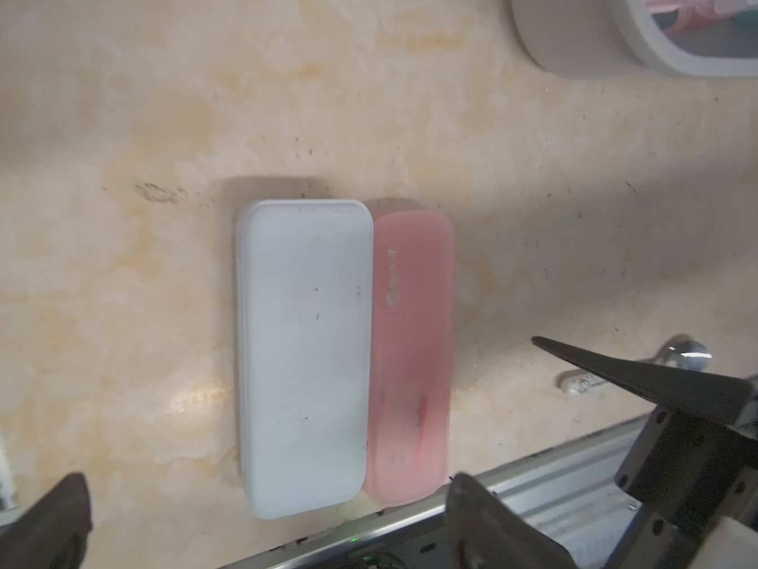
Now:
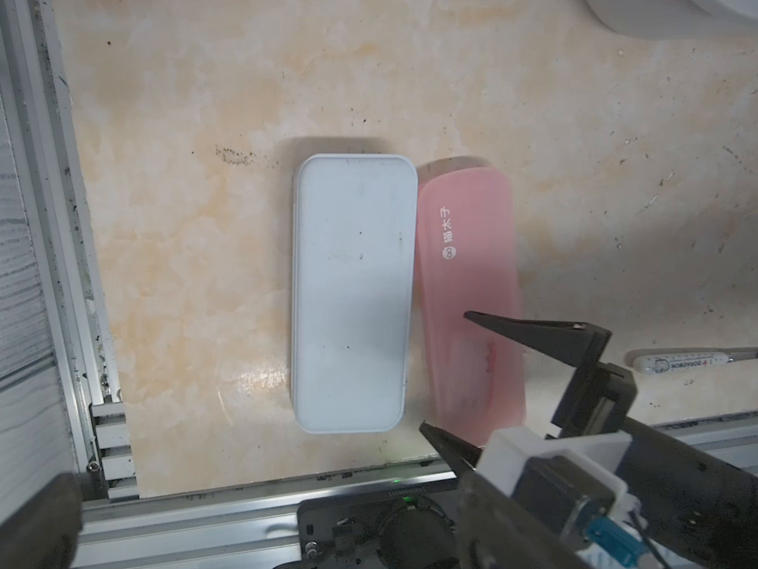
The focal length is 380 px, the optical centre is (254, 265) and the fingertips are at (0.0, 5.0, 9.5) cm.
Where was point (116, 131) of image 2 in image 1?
out of view
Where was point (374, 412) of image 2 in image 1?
[334, 485]
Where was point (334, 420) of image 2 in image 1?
[292, 500]
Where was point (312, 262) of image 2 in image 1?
[262, 323]
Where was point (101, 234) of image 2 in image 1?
out of view
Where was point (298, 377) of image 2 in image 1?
[251, 457]
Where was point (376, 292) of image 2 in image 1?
[335, 354]
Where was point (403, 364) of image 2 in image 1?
[362, 428]
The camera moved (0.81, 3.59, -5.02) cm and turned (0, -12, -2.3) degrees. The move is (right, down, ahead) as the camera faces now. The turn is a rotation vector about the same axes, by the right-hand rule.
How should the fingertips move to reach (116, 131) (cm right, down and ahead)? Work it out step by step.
In image 1: out of view, so can't triangulate
Depth by eye ≈ 29.1 cm
Right of the camera ≈ -10.6 cm
Down from the camera ≈ -9.7 cm
From the fingertips = (right, down, depth) - fingertips = (-10.6, -9.7, 29.1) - (0.0, 5.0, 9.5) = (-10.6, -14.7, 19.6) cm
Between the fingers? no
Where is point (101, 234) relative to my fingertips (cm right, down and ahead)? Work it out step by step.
In image 1: out of view, so can't triangulate
Depth by eye ≈ 30.3 cm
Right of the camera ≈ -12.2 cm
Down from the camera ≈ -2.3 cm
From the fingertips = (right, down, depth) - fingertips = (-12.2, -2.3, 30.3) - (0.0, 5.0, 9.5) = (-12.2, -7.3, 20.8) cm
Between the fingers? no
